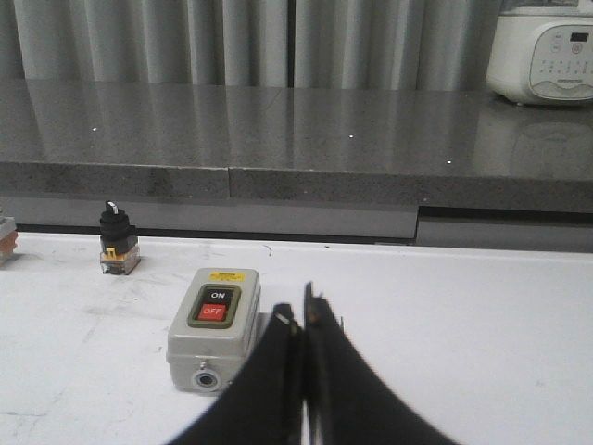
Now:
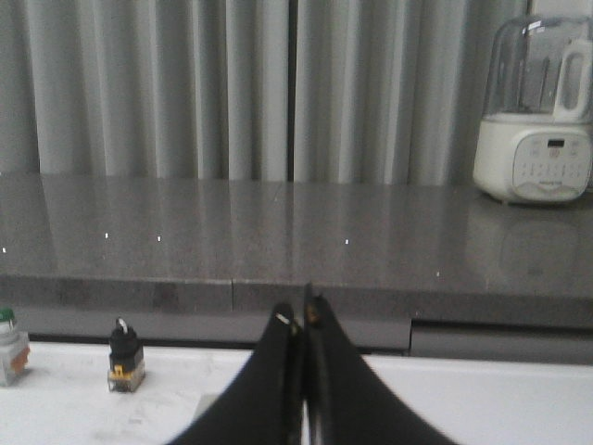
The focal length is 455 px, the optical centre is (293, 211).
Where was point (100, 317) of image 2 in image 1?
[92, 206]
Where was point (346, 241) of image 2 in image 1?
[351, 136]
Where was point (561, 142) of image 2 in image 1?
[585, 36]
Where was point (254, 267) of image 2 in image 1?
[252, 156]
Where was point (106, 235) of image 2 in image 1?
[94, 129]
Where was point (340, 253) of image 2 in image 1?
[344, 145]
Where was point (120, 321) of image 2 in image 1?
[111, 203]
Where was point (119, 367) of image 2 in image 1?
[112, 249]
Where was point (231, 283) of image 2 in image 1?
[227, 169]
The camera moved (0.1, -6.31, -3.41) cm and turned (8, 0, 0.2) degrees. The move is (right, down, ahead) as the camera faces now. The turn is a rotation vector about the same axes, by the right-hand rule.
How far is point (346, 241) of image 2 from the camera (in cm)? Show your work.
Same point in image 1: (351, 136)
Lens distortion: small
Without the rotation = (351, 136) rotated by (-8, 0, -0.2) degrees = (350, 200)
Shift in y = 200 - 241 = -41 px
Pixels from centre = 200 - 211 = -11 px
Depth = (focal length * move down - pixels from centre * move ahead) / shift = (455 * (-6.31) - (-11) * (-3.41)) / (-41) = (-2871.05 - 37.51) / (-41) = -2908.56 / (-41) = 70.9 cm
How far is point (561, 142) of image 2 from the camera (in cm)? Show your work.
Same point in image 1: (585, 36)
Lens distortion: small
Without the rotation = (585, 36) rotated by (-8, 0, -0.2) degrees = (572, 105)
Shift in y = 105 - 142 = -37 px
Pixels from centre = 105 - 211 = -106 px
Depth = (focal length * move down - pixels from centre * move ahead) / shift = (455 * (-6.31) - (-106) * (-3.41)) / (-37) = (-2871.05 - 361.46) / (-37) = -3232.51 / (-37) = 87.4 cm
